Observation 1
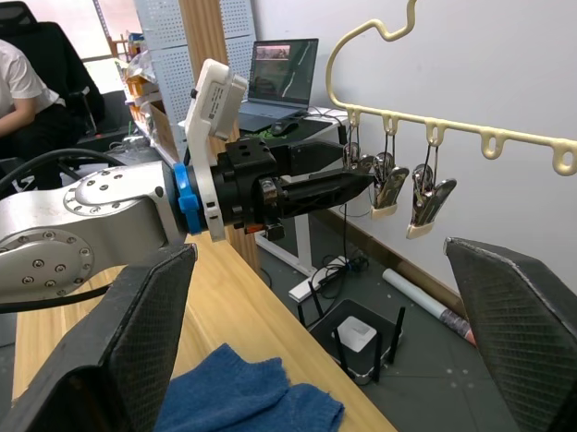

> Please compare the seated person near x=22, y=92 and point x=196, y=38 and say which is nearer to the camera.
point x=196, y=38
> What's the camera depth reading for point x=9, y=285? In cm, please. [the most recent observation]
20.5
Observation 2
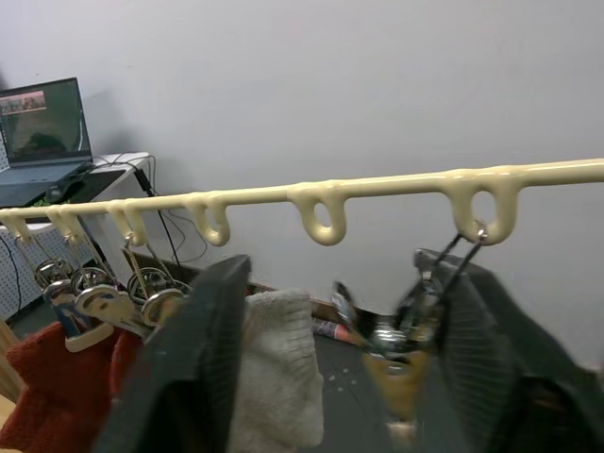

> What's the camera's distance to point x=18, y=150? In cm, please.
109.3
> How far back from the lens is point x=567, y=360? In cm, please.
6.9
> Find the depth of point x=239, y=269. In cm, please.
9.4
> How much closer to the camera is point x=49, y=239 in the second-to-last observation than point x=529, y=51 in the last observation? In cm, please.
36.7
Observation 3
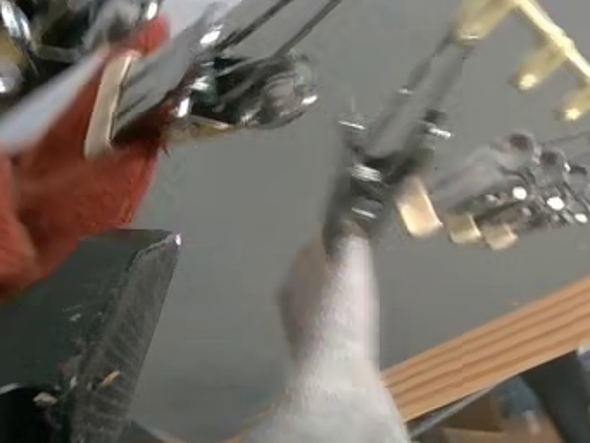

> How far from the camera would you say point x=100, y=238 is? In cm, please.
9.2
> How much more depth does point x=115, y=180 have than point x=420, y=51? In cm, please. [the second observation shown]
26.1
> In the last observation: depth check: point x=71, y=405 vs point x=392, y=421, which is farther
point x=392, y=421
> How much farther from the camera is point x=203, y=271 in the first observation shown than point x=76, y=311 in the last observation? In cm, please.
45.4
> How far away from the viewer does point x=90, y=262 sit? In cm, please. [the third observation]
8.4
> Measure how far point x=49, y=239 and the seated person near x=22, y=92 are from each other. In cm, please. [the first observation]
206.6
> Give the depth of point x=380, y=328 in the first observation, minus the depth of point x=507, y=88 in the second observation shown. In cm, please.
53.7
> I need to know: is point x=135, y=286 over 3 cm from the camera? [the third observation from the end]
yes
